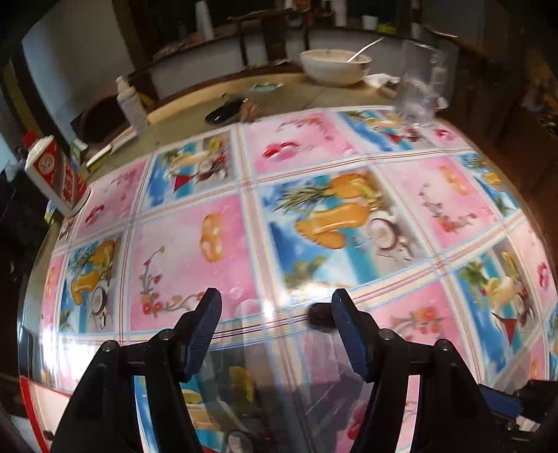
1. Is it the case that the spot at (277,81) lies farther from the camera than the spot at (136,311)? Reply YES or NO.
YES.
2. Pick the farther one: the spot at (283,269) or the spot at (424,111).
The spot at (424,111).
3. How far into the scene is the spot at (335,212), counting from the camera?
19.2 cm.
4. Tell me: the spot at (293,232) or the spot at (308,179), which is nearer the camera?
The spot at (293,232).
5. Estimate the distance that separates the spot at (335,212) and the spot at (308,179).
5.1 cm.
